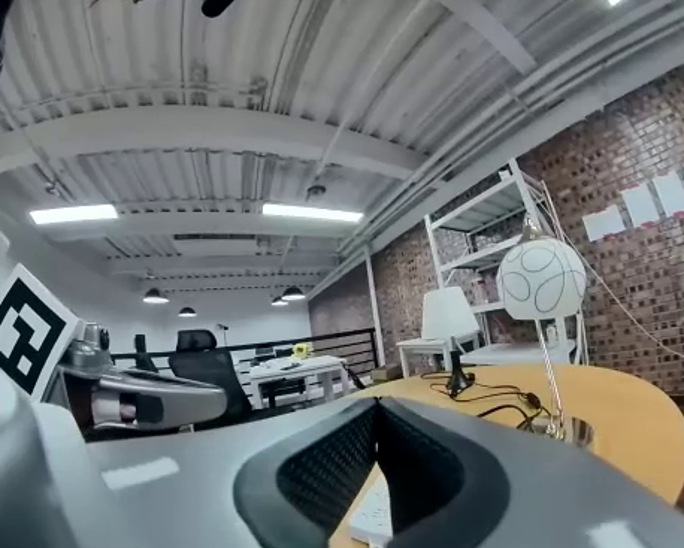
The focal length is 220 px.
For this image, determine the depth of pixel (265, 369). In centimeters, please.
Approximately 166.6 centimeters

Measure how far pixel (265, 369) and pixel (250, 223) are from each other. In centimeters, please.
Approximately 200.7 centimeters

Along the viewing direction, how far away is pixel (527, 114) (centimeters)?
Approximately 115.4 centimeters

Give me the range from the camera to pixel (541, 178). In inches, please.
Approximately 51.5 inches

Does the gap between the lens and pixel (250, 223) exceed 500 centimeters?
No

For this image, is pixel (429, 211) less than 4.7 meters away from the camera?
Yes

